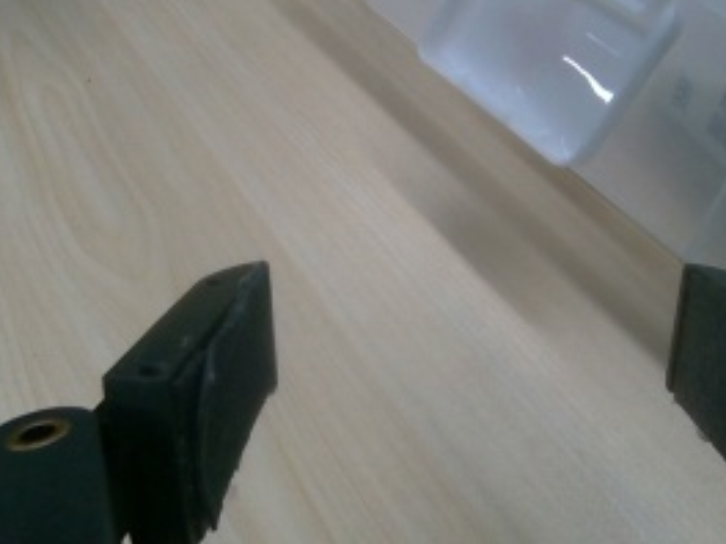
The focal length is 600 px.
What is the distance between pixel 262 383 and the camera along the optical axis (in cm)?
9.5

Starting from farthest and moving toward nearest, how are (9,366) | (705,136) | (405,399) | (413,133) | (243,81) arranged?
(243,81), (413,133), (9,366), (405,399), (705,136)

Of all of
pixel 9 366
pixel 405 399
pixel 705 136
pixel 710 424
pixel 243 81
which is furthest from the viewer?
pixel 243 81

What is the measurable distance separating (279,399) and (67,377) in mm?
72

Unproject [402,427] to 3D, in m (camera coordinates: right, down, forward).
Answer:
(0.012, 0.047, 0.181)

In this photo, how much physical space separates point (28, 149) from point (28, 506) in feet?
0.814

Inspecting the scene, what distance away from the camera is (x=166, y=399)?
2.67 inches

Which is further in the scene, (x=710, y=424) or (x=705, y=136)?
(x=705, y=136)

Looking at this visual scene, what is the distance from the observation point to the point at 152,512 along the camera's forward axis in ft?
0.236

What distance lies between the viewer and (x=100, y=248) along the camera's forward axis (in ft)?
0.763

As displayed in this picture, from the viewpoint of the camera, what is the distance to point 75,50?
29.8cm

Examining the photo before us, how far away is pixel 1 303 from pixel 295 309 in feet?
0.351

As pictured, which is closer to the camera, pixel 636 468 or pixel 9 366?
pixel 636 468

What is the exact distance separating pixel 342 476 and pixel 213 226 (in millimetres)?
107

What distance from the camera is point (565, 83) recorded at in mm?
155

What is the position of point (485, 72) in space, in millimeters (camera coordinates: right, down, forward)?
(37, -59, 174)

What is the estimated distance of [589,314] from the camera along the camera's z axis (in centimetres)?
19.0

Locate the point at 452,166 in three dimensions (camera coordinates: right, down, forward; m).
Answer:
(0.035, -0.041, 0.230)

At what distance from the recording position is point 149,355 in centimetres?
7.3

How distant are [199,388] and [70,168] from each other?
218 mm

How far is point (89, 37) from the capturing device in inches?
11.92

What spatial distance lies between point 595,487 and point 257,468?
0.098m

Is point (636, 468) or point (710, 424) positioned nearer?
point (710, 424)
